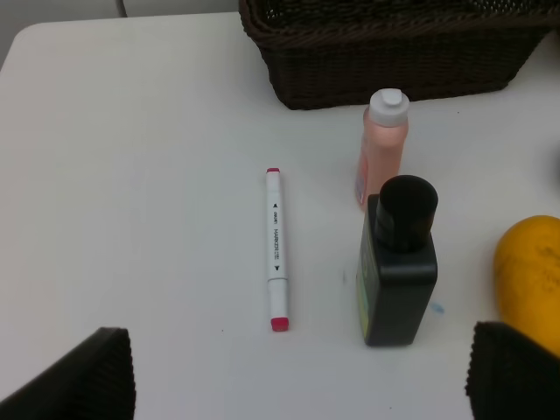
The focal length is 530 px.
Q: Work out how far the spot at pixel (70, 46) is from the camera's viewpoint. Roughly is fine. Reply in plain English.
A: It's about 60 cm away.
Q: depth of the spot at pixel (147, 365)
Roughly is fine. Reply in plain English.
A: Close to 38 cm.
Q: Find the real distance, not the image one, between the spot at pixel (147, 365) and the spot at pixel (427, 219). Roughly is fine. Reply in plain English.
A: 22 cm or so.
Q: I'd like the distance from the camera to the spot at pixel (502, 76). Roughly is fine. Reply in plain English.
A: I'd estimate 52 cm.
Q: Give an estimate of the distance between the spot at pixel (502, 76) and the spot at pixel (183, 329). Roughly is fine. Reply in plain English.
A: ~38 cm
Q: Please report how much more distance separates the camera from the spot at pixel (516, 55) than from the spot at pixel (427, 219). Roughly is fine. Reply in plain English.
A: My estimate is 21 cm.
